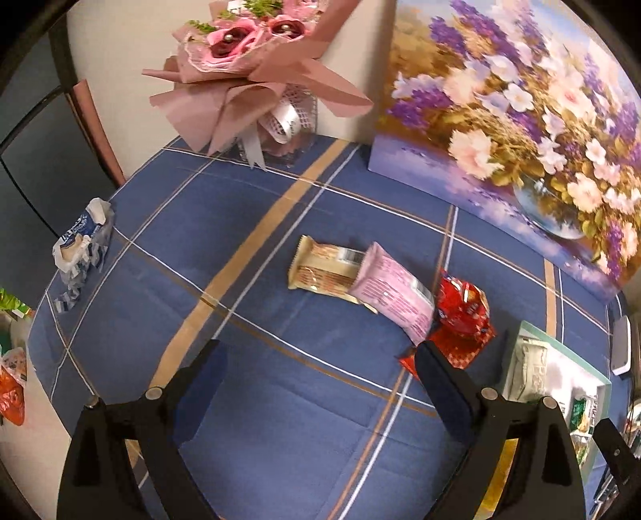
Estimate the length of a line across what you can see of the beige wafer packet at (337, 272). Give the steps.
True span ≈ 5.2 cm
Opposite edges: (331, 296), (344, 247)
Span in pixels = sqrt((344 - 331)^2 + (296 - 247)^2) = 51 px
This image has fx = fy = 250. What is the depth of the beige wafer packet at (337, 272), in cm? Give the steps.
Depth = focal length * true span / span in pixels = 250 * 5.2 / 51 = 25.5 cm
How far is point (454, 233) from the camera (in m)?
0.308
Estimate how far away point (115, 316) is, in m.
0.252
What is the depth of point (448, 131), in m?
0.263
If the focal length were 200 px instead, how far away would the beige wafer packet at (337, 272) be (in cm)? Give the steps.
Depth = focal length * true span / span in pixels = 200 * 5.2 / 51 = 20.4 cm
